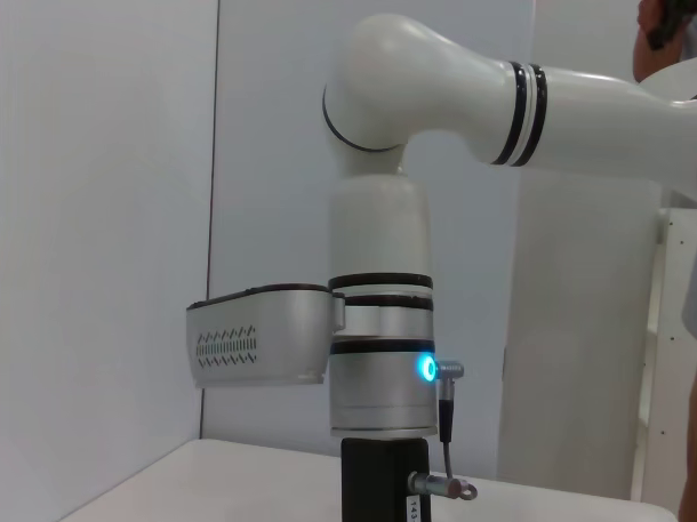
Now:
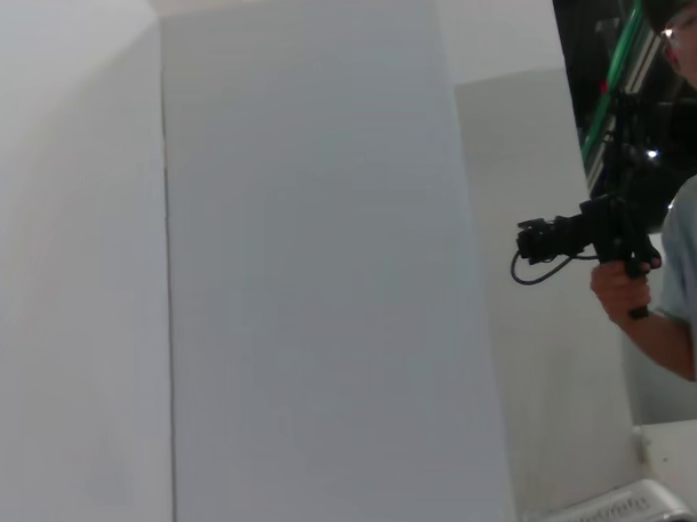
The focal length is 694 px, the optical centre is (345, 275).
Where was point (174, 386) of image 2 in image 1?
[217, 72]
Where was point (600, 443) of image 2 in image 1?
[622, 218]
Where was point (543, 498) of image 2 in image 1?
[553, 259]
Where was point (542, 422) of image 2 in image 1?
[571, 190]
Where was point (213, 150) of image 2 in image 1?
out of view
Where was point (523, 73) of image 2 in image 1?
out of view
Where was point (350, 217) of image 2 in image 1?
out of view
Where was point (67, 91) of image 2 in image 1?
out of view
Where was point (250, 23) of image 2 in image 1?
out of view
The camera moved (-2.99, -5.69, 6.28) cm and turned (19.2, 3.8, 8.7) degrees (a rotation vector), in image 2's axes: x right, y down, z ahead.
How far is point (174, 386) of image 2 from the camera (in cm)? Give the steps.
In image 1: (217, 72)
Lens distortion: small
With the camera's turn undone = (217, 72) rotated by (-19.2, -3.8, -8.7) degrees = (163, 333)
Parallax in y = 333 − 386 = -53 px
Pixels from centre = 333 − 275 = 58 px
Depth = (focal length × move down − pixels from centre × move ahead) / parallax = (694 × (-5.69) − 58 × 6.28) / (-53) = (-3948.86 − 364.24) / (-53) = -4313.1 / (-53) = 81.4 cm
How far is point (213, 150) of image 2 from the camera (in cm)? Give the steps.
In image 1: out of view, so can't triangulate
Estimated depth ≈ 90.5 cm
